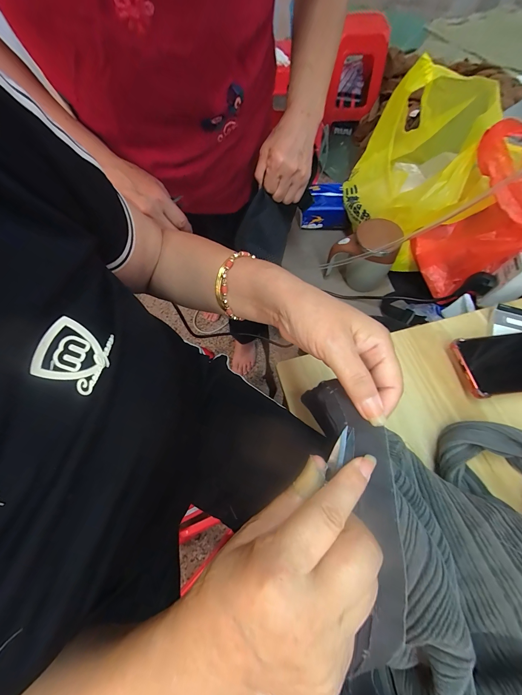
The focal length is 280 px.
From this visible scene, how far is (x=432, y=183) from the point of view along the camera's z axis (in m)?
0.468

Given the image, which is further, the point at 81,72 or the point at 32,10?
the point at 81,72

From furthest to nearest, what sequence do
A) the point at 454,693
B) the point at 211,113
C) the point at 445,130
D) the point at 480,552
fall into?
the point at 445,130, the point at 211,113, the point at 480,552, the point at 454,693

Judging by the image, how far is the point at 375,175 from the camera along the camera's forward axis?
615 millimetres

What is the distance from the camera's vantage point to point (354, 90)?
159.6 centimetres

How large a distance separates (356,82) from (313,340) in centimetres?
208.0

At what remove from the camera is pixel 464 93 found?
1.666ft

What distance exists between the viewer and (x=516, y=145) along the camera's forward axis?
43.7 centimetres

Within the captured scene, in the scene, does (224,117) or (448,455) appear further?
(224,117)

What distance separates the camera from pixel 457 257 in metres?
0.505

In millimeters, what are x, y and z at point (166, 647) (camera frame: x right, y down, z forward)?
(-52, 166, 153)

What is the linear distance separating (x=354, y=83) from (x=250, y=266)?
2.036m

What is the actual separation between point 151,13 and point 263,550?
17.58 inches

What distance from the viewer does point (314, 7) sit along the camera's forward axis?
0.392m

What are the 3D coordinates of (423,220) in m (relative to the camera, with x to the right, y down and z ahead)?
(0.288, -0.225, 0.489)

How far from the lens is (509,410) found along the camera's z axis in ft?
1.127

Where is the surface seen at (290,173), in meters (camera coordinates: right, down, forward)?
(0.043, -0.256, 0.406)

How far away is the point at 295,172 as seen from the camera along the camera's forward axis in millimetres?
405

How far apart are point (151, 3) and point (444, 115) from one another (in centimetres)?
55.1

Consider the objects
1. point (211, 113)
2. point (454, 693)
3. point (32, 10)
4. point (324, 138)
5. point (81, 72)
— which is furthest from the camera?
point (324, 138)

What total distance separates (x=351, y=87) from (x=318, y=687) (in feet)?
7.561

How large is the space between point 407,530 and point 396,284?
0.558m

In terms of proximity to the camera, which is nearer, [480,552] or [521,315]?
[480,552]
